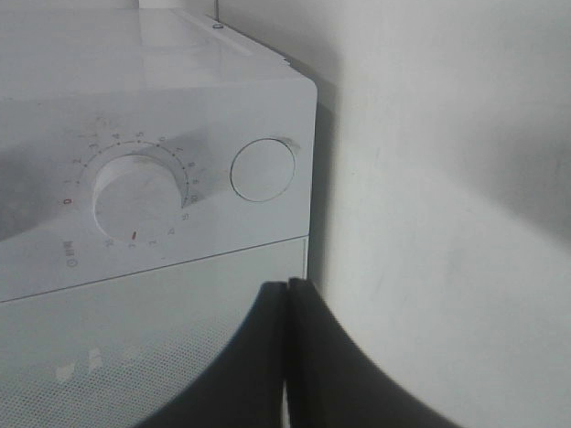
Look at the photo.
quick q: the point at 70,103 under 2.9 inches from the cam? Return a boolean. False
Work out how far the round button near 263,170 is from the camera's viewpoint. About 9.0 inches.
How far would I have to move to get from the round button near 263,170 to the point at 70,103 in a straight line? About 3.6 inches.
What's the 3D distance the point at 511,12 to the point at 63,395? About 10.6 inches.
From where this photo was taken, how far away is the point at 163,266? About 9.2 inches.
